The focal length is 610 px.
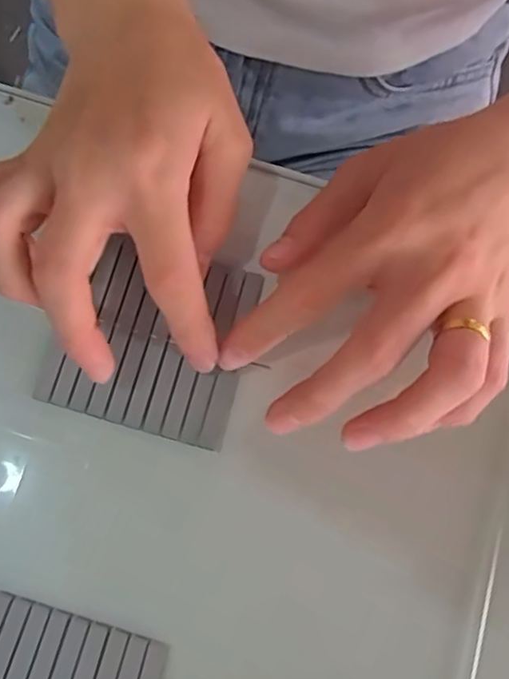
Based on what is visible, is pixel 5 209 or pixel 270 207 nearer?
pixel 5 209

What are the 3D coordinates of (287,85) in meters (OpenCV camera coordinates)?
(0.018, -0.150, 0.366)

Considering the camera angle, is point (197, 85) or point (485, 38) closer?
point (197, 85)

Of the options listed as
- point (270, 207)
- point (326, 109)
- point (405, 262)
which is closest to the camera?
point (405, 262)

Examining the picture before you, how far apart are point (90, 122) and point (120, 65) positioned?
24 mm

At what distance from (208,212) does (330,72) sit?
0.548ft

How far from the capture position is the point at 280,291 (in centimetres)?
23.4

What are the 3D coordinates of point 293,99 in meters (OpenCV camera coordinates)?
(0.023, -0.145, 0.374)

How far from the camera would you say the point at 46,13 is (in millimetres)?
426

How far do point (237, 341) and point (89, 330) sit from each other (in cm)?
5.9

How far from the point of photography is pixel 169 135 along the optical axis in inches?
8.38

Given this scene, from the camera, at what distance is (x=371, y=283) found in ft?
0.76

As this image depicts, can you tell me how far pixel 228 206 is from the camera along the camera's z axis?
0.788 ft

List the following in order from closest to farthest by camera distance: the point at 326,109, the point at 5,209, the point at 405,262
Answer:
1. the point at 5,209
2. the point at 405,262
3. the point at 326,109

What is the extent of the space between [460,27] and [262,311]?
0.24 meters

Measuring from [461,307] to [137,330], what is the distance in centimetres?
12.5

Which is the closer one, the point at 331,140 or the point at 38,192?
the point at 38,192

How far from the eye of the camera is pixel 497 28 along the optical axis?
391 mm

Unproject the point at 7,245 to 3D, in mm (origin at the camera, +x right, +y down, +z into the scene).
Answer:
(-84, -32, 200)

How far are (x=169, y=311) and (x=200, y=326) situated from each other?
0.01 meters

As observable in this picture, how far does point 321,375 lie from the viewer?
0.22 meters

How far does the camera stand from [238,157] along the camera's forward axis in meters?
0.24

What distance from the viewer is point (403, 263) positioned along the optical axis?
0.730 ft
